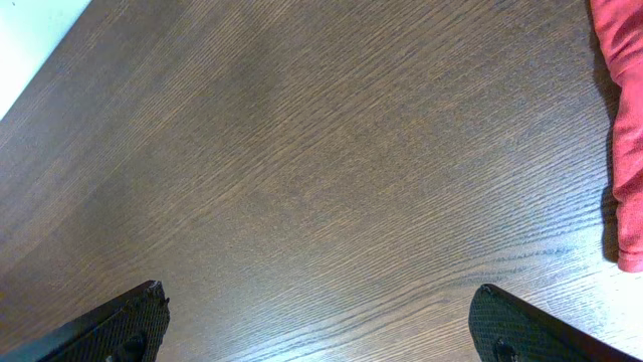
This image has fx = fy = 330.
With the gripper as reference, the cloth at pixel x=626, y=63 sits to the right.
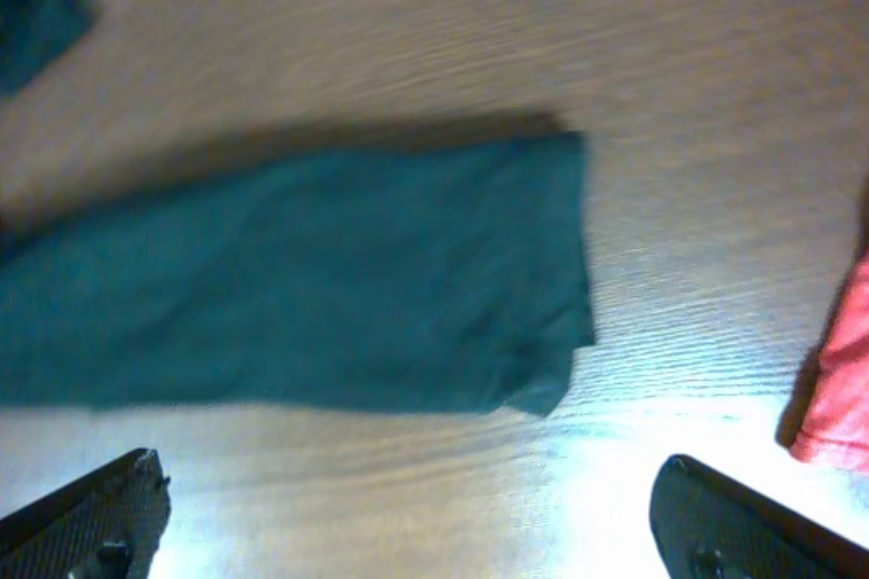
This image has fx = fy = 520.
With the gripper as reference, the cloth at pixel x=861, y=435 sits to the right.
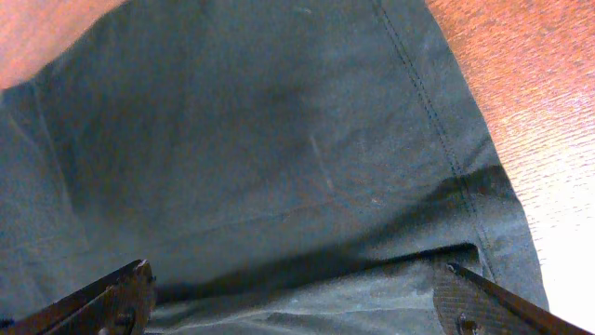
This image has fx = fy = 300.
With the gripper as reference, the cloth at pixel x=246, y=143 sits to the left.
